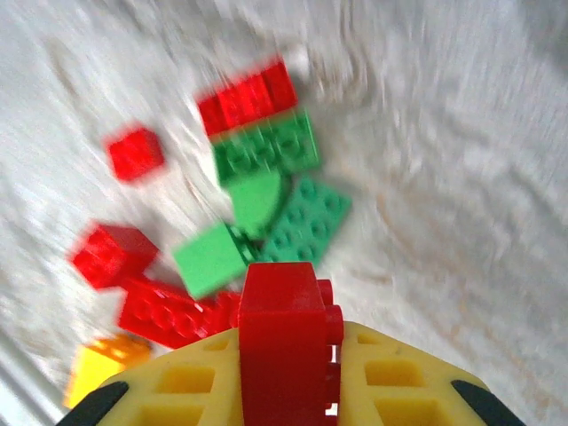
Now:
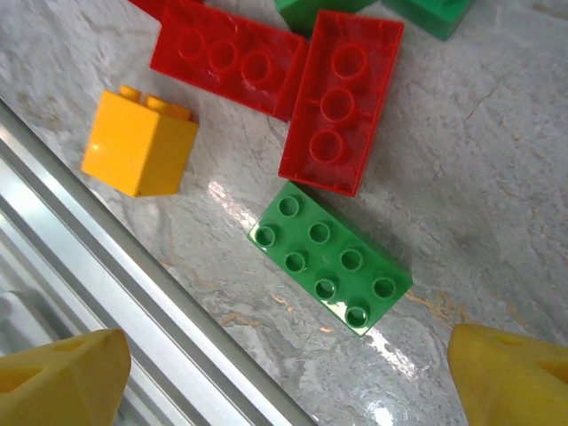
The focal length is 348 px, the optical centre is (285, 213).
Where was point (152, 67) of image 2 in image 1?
[116, 325]
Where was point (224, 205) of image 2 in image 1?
hidden
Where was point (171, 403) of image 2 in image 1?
out of view
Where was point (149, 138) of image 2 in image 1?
hidden
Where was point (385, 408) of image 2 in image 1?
out of view
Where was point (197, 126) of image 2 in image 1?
[151, 353]
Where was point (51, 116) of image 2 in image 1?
[42, 345]
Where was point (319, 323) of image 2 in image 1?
out of view
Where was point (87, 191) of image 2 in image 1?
hidden
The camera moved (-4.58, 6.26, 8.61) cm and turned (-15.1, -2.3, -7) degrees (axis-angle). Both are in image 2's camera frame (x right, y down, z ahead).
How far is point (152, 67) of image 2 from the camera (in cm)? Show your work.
In image 1: (116, 325)
Lens distortion: small
With the camera's turn undone = (116, 325) rotated by (15.1, 2.3, 7) degrees = (133, 210)
Shift in y = 210 - 67 = 143 px
Pixels from centre = 210 - 213 = -3 px
Depth = (focal length * move down - pixels from centre * move ahead) / shift = (348 * 6.26 - (-3) * 8.61) / 143 = (2178.48 - (-25.83)) / 143 = 2204.31 / 143 = 15.4 cm
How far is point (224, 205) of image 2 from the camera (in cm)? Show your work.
In image 1: hidden, so can't triangulate
Estimated depth ≈ 17.2 cm
